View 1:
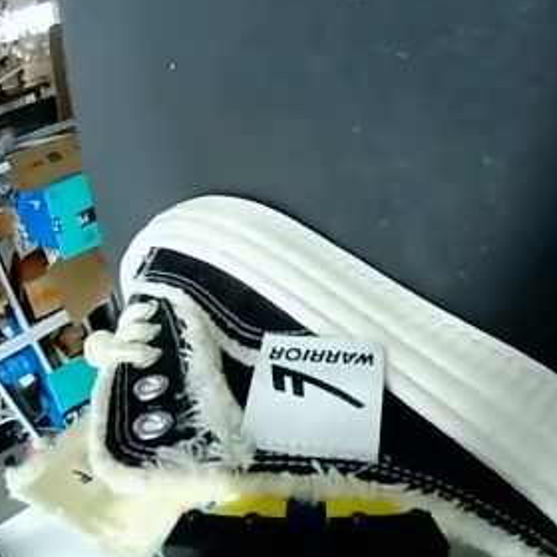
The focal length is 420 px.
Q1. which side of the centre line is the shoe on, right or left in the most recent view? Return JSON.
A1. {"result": "right"}

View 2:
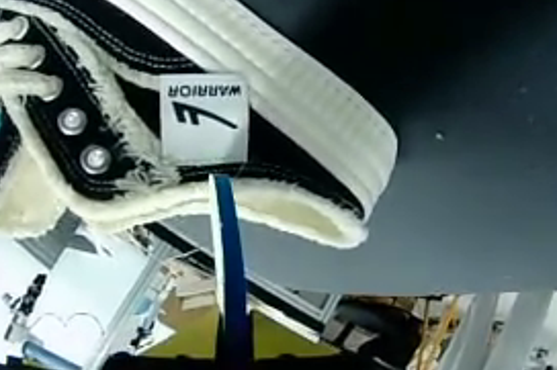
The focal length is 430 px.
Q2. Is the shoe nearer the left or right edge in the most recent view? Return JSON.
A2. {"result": "left"}

